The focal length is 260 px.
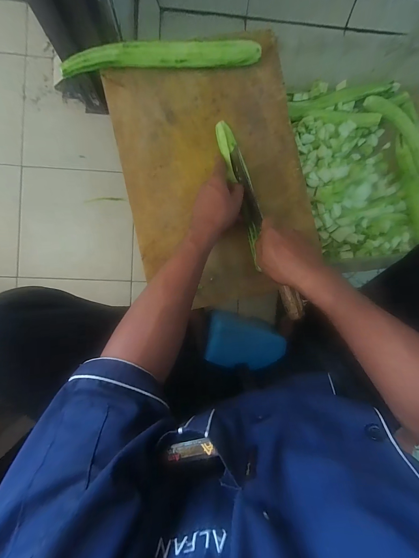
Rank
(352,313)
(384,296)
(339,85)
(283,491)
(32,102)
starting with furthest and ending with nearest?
(32,102) → (339,85) → (384,296) → (352,313) → (283,491)

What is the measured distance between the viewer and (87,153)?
0.72m

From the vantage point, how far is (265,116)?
488 millimetres

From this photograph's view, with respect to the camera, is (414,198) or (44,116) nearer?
(414,198)

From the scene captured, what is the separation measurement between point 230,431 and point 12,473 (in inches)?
7.45

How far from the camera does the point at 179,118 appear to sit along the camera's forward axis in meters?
0.47

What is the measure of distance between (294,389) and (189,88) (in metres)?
0.54

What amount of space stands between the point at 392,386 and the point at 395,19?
3.122 ft

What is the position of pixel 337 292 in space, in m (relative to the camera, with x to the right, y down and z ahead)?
(0.154, 0.017, 0.311)

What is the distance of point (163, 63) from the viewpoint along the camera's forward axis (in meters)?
0.45

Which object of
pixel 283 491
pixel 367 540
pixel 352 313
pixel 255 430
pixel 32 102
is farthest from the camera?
pixel 32 102

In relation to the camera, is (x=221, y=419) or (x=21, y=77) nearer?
(x=221, y=419)

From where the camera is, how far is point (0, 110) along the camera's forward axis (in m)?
0.71

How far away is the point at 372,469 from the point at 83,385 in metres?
0.28

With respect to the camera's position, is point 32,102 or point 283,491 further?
point 32,102

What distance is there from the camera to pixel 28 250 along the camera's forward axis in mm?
702

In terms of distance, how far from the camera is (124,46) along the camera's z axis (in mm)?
438

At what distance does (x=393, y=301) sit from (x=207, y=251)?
333 millimetres

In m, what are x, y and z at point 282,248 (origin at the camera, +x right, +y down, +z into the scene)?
(0.102, -0.042, 0.358)

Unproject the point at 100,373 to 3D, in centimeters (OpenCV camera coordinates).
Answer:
(-11.0, 9.7, 26.1)

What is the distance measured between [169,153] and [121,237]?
0.34 m

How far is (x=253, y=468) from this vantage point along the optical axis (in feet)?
0.74

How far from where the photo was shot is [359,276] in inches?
19.75
